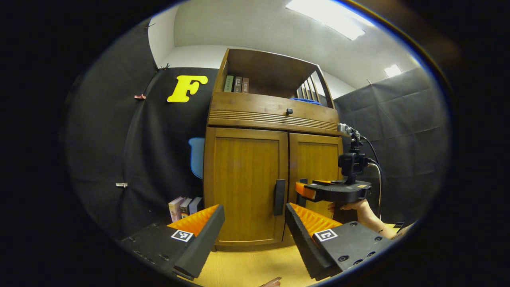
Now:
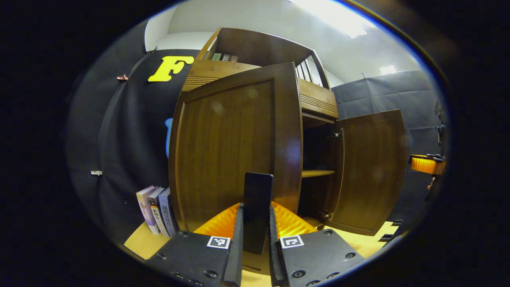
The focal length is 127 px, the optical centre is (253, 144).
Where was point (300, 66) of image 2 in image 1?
[306, 82]
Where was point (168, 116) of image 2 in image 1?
[191, 136]
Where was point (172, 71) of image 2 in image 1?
[189, 91]
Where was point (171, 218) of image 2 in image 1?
hidden
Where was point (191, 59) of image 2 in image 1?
[205, 78]
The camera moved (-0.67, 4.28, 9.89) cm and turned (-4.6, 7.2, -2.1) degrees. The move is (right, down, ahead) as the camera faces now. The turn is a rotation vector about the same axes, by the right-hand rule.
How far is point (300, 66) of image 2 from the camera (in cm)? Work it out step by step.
In image 1: (306, 82)
Lens distortion: too large to triangulate
Depth by eye ≈ 69.7 cm
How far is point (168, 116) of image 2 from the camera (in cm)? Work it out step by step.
In image 1: (191, 136)
Lens distortion: too large to triangulate
Depth by eye ≈ 61.3 cm
